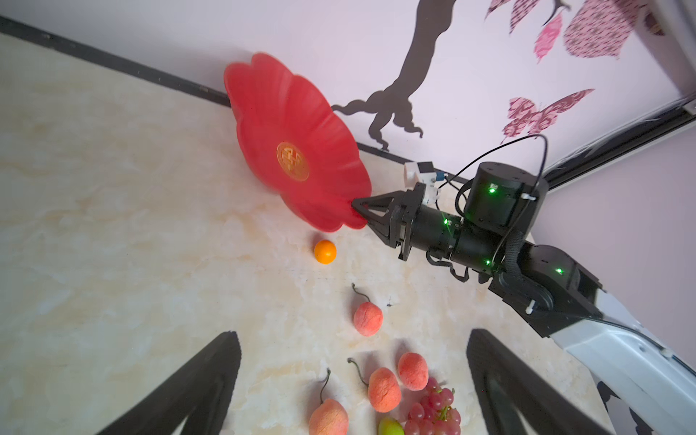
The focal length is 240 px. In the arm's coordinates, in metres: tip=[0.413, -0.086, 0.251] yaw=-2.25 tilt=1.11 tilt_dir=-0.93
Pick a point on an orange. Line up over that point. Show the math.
Orange: pixel (324, 249)
Going straight down, the gripper lands at: (250, 367)
Offset right in the image ≈ 0.067 m
Offset up in the image ≈ 0.133 m
Image right, in the arm's axes = (cos(yaw), sin(yaw)) = (cos(-2.25), sin(-2.25)) = (-0.628, -0.778)
Image up, in the arm's axes = (-sin(yaw), cos(yaw)) = (0.778, -0.628)
Move = offset right × image right + offset up × image up = 0.067 × (-0.628, -0.778) + 0.133 × (0.778, -0.628) = (0.061, -0.136) m
Goal = tip + move = (0.413, -0.086) + (0.061, -0.136) = (0.474, -0.222) m
Length of the move = √(0.061² + (-0.136)²) = 0.149 m
Lined up before moving (within 0.02 m)? 0.149 ≥ 0.02, so no
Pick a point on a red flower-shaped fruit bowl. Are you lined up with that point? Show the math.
Red flower-shaped fruit bowl: pixel (298, 145)
Going straight down, the gripper lands at: (250, 367)
Offset right in the image ≈ 0.007 m
Offset up in the image ≈ 0.288 m
Image right, in the arm's axes = (cos(yaw), sin(yaw)) = (cos(-2.25), sin(-2.25)) = (-0.628, -0.778)
Image up, in the arm's axes = (-sin(yaw), cos(yaw)) = (0.778, -0.628)
Move = offset right × image right + offset up × image up = 0.007 × (-0.628, -0.778) + 0.288 × (0.778, -0.628) = (0.220, -0.186) m
Goal = tip + move = (0.413, -0.086) + (0.220, -0.186) = (0.633, -0.272) m
Length of the move = √(0.220² + (-0.186)²) = 0.288 m
Lined up (within 0.02 m)? 0.288 ≥ 0.02, so no
